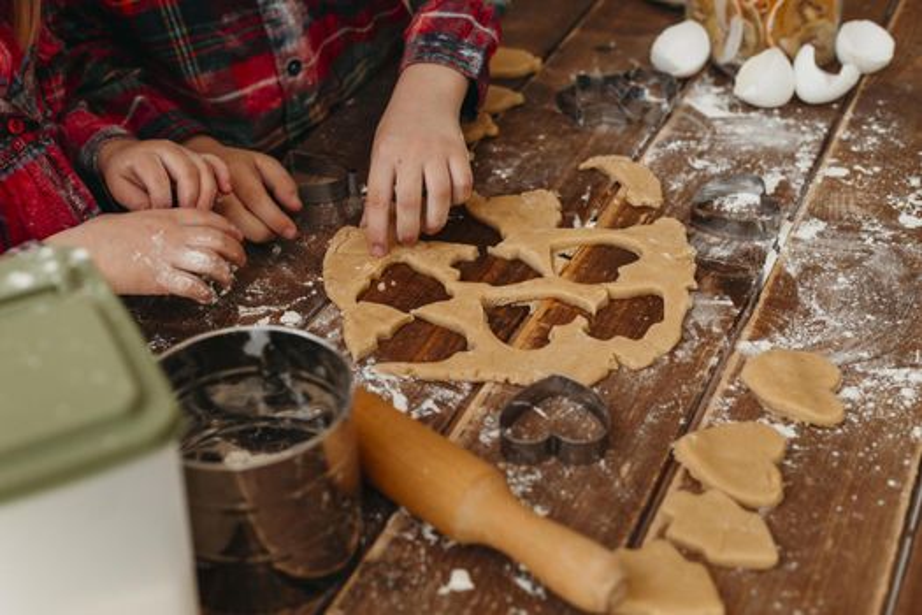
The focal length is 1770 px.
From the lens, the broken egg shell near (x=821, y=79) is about 1.4 meters away.
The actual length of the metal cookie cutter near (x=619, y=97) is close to 0.1 meters.
